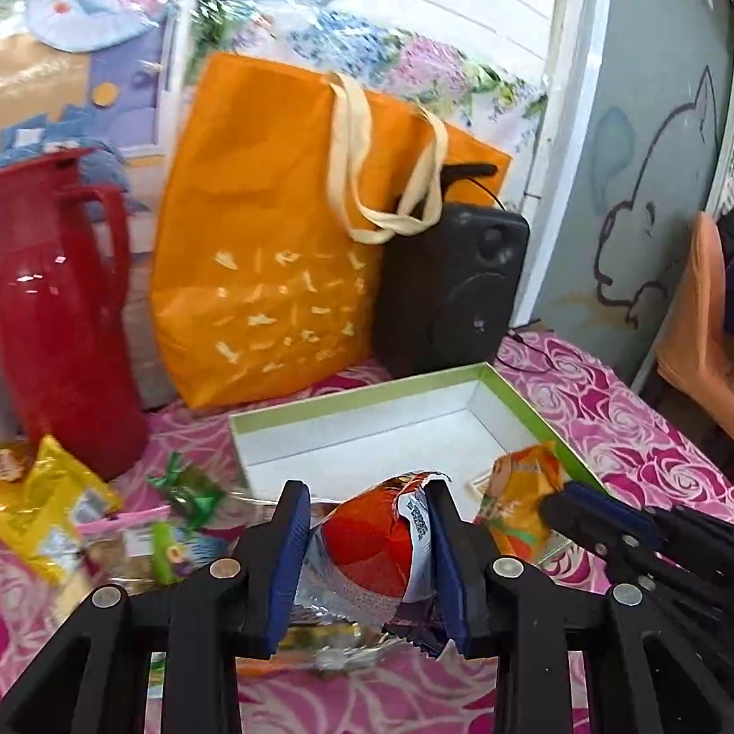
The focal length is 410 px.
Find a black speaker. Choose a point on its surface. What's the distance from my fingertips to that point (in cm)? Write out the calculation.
Where the fingertips would meet: at (366, 493), depth ~ 13.1 cm
Black speaker: at (450, 280), depth ~ 37.3 cm
Ahead = object depth - fingertip depth = 37.3 - 13.1 = 24.2 cm
Right of the fingertips ~ 8.0 cm
Down from the fingertips ~ -13.7 cm
Total distance = sqrt(ahead**2 + right**2 + down**2) = sqrt(24.2**2 + 8.0**2 + (-13.7)**2) = 28.9 cm
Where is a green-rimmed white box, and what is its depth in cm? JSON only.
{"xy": [450, 423], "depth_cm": 44.6}
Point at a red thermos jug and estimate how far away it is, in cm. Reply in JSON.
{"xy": [59, 298], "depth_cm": 24.0}
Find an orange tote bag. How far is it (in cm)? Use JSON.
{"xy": [293, 167], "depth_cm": 30.5}
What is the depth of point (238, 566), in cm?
7.9
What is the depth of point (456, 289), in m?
0.378
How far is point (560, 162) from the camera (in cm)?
49.0
